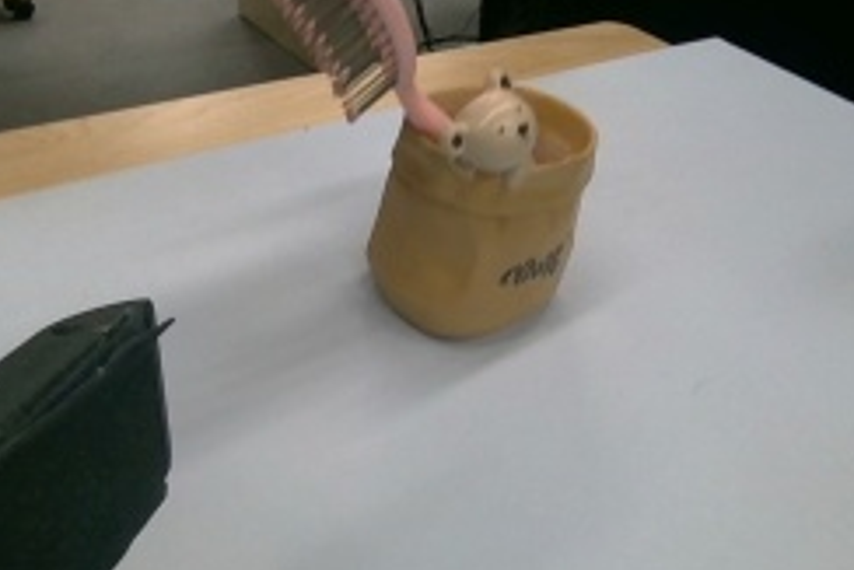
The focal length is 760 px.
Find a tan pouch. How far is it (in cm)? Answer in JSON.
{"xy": [474, 236], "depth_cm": 27.3}
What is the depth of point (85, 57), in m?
1.752
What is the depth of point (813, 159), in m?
0.486
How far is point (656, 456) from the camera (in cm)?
27.3
